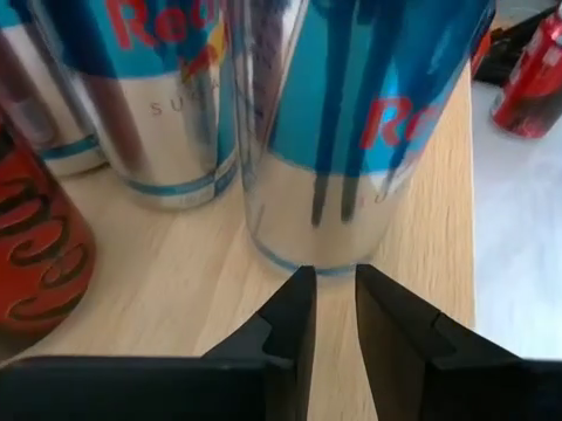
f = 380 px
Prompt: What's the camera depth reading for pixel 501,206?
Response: 34.7 centimeters

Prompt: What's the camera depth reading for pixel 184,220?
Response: 15.3 centimeters

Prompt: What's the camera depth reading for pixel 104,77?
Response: 10.4 centimeters

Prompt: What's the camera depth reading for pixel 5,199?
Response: 8.9 centimeters

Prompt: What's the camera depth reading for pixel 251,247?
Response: 14.7 centimeters

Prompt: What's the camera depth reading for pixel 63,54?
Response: 10.2 centimeters

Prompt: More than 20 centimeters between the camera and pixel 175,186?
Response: nope

